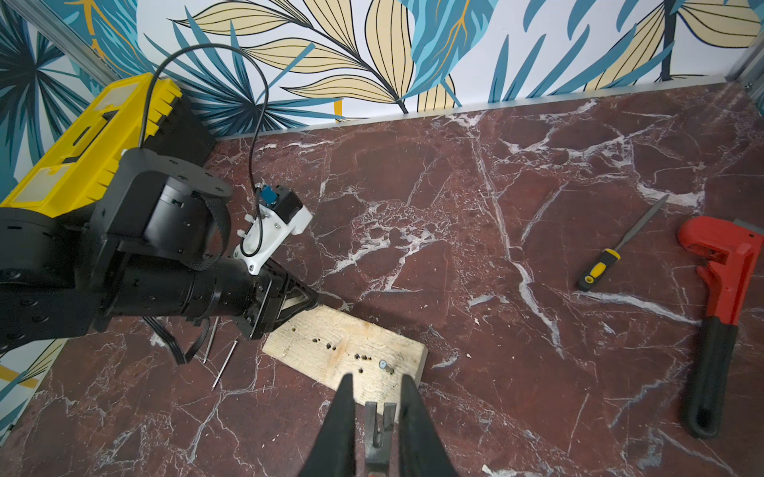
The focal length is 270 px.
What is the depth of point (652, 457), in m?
0.248
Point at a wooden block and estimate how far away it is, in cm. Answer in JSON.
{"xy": [319, 342], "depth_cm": 34.2}
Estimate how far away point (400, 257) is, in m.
0.410
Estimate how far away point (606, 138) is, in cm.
40.8
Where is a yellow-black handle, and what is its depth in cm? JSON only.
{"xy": [609, 257], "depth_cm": 32.2}
